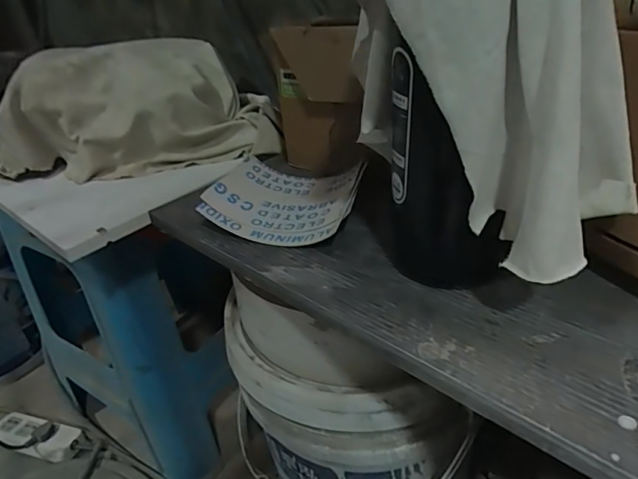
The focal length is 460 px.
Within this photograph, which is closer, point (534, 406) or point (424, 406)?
point (534, 406)

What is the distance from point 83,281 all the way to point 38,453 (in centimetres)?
45.4

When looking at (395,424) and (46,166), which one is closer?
(395,424)

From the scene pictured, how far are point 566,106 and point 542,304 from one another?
133 millimetres

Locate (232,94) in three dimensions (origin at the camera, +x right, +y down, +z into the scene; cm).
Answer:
(-12.1, -20.3, 64.0)

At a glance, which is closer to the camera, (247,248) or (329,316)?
(329,316)

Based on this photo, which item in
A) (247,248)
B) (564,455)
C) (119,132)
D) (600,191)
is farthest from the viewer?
(119,132)

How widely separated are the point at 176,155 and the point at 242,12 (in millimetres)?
253

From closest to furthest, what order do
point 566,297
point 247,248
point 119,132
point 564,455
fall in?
point 564,455 → point 566,297 → point 247,248 → point 119,132

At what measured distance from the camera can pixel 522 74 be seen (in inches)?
8.89

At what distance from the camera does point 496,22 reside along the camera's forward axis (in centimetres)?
20.9

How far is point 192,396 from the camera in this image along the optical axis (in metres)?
0.718

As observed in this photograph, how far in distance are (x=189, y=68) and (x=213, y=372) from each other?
45.1 centimetres

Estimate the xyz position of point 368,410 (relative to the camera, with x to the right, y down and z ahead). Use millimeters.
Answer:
(43, 146, 391)

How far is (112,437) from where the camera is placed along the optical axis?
2.799 feet

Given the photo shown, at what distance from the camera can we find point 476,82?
22.0 cm

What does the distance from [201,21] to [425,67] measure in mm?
643

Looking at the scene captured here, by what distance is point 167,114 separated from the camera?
1.860 feet

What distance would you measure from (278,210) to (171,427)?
0.486 meters

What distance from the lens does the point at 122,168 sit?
0.598 m

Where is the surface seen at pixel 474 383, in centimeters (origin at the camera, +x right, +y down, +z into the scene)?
(8.3, 7.7, 24.3)

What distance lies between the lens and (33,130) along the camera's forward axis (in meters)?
0.559

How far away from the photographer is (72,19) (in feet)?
3.215
